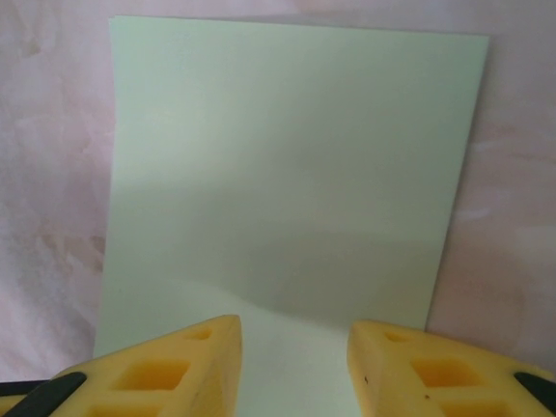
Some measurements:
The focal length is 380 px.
(1) what in-plane offset gets the end effector aligned with the paper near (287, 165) in the wrist cam view
A rough figure will do.
Solution: Needs 0.00 m to the left and 0.04 m up to point at the paper.
(2) If we only count the gripper's forward direction, how far is the paper from the fingertips? A rough figure will do.
Solution: Close to 0.01 m.
